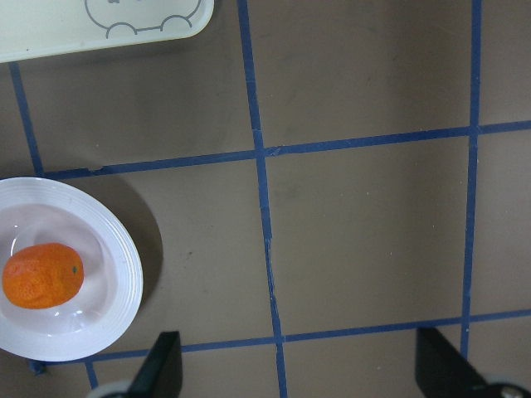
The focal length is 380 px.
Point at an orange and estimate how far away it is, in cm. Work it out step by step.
Location: (43, 275)
Opposite edges: (37, 245), (48, 307)
Apparent size = sqrt((48 - 37)**2 + (307 - 245)**2) = 63 px
Actual size ~ 6.8 cm
Distance = focal length * actual size / apparent size = 380 * 6.8 / 63 = 41.0 cm
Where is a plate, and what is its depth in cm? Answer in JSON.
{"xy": [43, 211], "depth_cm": 42.1}
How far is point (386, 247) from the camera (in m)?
0.462
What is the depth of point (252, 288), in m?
0.473
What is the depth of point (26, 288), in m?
0.390
